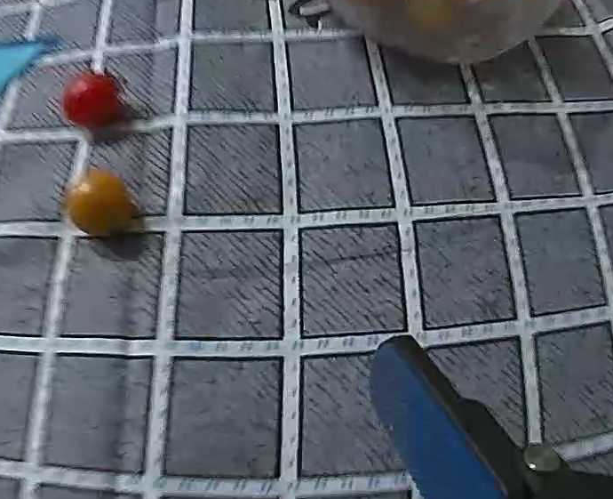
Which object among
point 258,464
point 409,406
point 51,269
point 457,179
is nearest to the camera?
point 409,406

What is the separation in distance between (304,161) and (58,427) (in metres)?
0.123

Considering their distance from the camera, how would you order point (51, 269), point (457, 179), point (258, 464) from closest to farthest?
1. point (258, 464)
2. point (51, 269)
3. point (457, 179)

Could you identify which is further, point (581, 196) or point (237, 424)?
point (581, 196)

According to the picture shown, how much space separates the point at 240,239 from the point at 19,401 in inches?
3.58

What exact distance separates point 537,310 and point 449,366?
3.7 centimetres

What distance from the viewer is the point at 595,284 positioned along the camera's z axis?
0.180 m

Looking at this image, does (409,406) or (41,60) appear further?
(41,60)

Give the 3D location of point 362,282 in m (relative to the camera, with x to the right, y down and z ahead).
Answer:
(0.019, 0.011, 0.178)

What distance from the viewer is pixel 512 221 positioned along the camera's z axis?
7.42 inches

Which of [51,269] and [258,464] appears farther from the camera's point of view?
[51,269]

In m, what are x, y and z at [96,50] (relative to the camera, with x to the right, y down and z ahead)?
(-0.090, -0.088, 0.216)

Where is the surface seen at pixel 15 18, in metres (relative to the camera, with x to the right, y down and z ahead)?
(-0.140, -0.115, 0.225)

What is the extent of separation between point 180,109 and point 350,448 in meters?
0.136

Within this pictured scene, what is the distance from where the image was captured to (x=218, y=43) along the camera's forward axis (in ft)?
0.710

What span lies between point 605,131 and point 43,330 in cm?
23.2

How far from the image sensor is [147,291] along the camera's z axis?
17.3cm

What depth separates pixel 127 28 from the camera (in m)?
0.220

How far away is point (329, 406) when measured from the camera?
6.37 inches

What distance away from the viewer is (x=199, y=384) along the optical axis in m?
0.162

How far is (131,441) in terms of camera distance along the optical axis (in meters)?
0.154

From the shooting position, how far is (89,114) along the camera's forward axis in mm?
190

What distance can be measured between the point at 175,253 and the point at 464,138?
0.116 m
